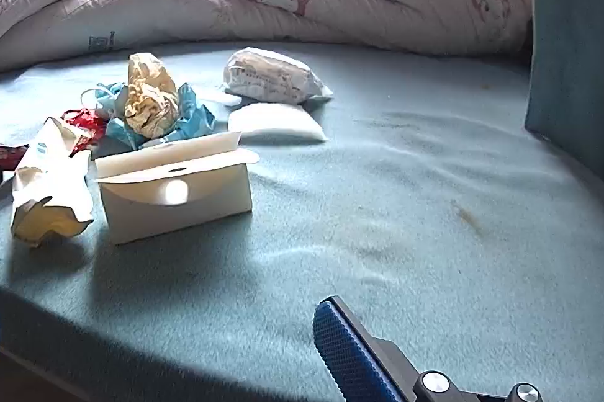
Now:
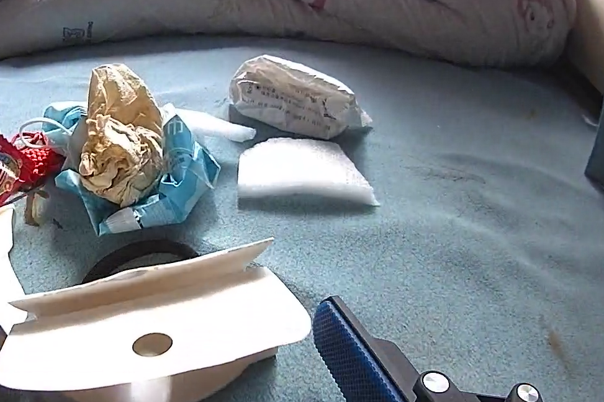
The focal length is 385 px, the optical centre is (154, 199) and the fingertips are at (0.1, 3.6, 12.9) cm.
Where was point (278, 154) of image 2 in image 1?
[256, 111]
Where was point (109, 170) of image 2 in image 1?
[145, 112]
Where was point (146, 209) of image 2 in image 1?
[168, 138]
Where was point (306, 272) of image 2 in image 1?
[272, 172]
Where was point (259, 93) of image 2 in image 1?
[244, 75]
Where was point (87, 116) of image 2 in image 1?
[128, 84]
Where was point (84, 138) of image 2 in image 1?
[126, 98]
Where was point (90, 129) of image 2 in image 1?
[131, 90]
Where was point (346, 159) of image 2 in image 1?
[305, 114]
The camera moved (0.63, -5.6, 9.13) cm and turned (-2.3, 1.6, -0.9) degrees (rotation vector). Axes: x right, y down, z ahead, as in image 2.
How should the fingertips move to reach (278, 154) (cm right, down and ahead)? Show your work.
Same point in image 1: (256, 111)
Lens distortion: small
Without the rotation = (256, 111) rotated by (2.3, -1.6, 0.9) degrees = (247, 97)
Disparity in y = 97 − 154 = -57 px
Pixels from centre = 97 − 199 = -102 px
Depth = (focal length × move down − pixels from centre × move ahead) / disparity = (385 × (-5.6) − (-102) × 9.13) / (-57) = (-2156 − (-931.26)) / (-57) = -1224.74 / (-57) = 21.5 cm
Right of the camera ≈ 7.3 cm
Down from the camera ≈ -2.6 cm
From the fingertips = (right, down, depth) − fingertips = (7.3, -2.6, 21.5) − (0.1, 3.6, 12.9) = (7.2, -6.2, 8.6) cm
Between the fingers? no
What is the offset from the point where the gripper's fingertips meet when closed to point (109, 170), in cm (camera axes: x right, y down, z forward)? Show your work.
Same point in image 1: (145, 112)
Lens distortion: small
Without the rotation = (145, 112) rotated by (2.3, -1.6, 0.9) degrees = (136, 95)
Disparity in y = 95 − 170 = -75 px
Pixels from centre = 95 − 199 = -104 px
Depth = (focal length × move down − pixels from centre × move ahead) / disparity = (385 × (-5.6) − (-104) × 9.13) / (-75) = (-2156 − (-949.52)) / (-75) = -1206.48 / (-75) = 16.1 cm
Right of the camera = (x − centre x) × depth / focal length = (109 − 154) × 16.1 / 385 = -1.9 cm
Down from the camera = (y − centre y) × depth / focal length = (170 − 199) × 16.1 / 385 = -1.2 cm
From the fingertips = (right, down, depth) − fingertips = (-1.9, -1.2, 16.1) − (0.1, 3.6, 12.9) = (-2.0, -4.8, 3.2) cm
Between the fingers? no
